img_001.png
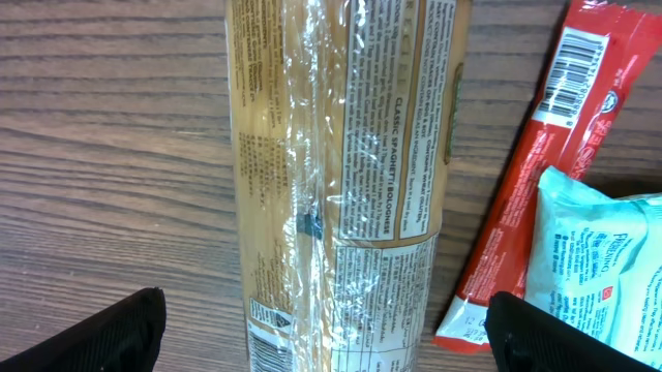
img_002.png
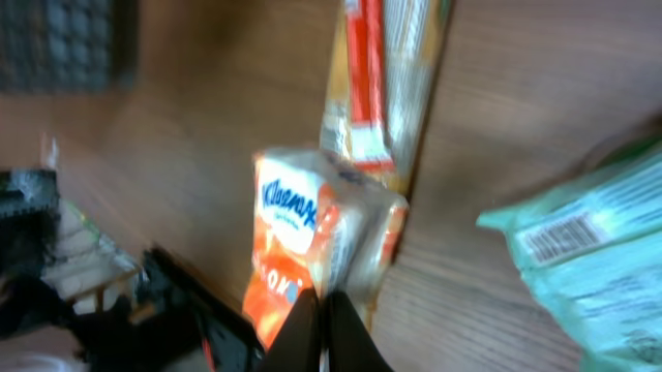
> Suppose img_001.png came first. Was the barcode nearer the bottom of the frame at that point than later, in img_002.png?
no
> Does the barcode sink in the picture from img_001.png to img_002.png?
yes
